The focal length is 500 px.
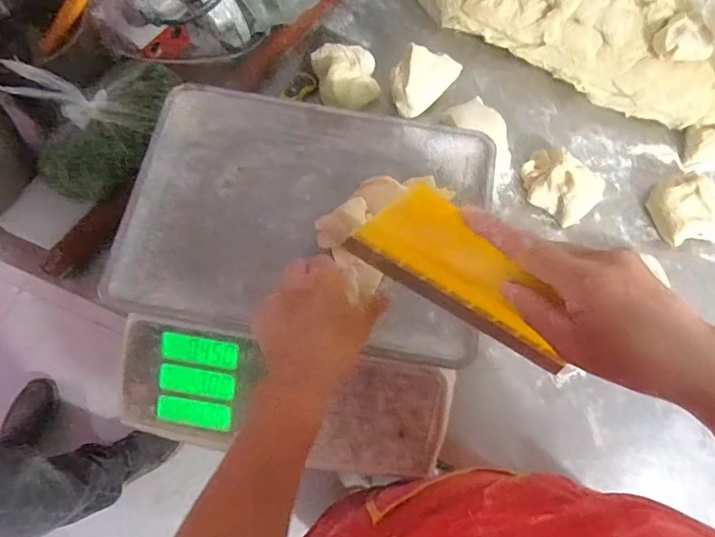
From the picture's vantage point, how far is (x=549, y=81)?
0.653 meters

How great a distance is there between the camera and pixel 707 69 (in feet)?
1.931

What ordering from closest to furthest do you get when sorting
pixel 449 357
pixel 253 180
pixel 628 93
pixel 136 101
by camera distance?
pixel 449 357 → pixel 253 180 → pixel 136 101 → pixel 628 93

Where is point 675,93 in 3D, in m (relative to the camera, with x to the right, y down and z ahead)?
(0.389, -0.214, 0.610)

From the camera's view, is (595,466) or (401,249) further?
(595,466)

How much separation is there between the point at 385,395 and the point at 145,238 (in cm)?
26.6

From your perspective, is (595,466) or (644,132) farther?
(644,132)

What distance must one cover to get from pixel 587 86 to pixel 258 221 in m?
0.467

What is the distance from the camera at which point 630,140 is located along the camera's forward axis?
643 millimetres

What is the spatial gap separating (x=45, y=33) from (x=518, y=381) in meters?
0.680

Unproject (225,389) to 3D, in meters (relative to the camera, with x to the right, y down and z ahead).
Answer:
(-0.127, 0.116, 0.478)

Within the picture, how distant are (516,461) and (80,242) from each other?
54.3cm

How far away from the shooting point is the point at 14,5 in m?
0.573

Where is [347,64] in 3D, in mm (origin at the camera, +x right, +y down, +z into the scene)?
(-12, -251, 611)

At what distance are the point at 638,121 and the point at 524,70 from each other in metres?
0.163

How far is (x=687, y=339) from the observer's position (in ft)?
0.884

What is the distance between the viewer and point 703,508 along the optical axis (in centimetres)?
49.2

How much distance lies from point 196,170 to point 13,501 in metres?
0.584

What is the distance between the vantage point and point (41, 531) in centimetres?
78.5

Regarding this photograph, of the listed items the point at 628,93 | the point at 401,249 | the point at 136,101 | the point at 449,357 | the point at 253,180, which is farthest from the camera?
the point at 628,93

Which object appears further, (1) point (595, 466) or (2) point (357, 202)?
(1) point (595, 466)

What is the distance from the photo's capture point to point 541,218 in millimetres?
601

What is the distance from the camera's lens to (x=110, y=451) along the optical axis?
1.039 m
